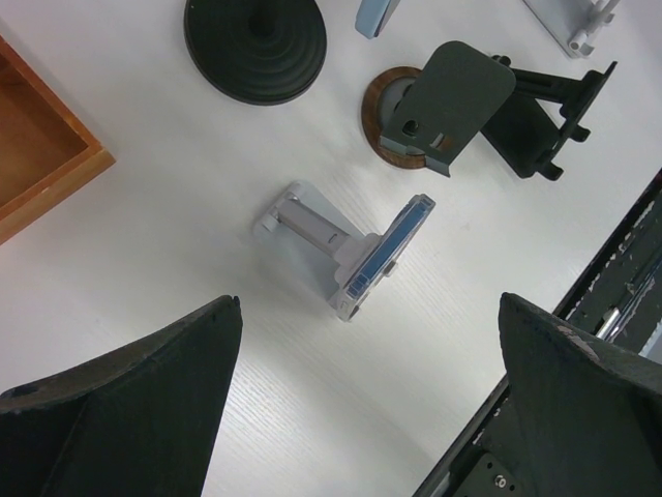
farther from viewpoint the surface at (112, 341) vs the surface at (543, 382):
the surface at (112, 341)
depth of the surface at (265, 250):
375mm
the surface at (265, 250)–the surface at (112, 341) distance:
130mm
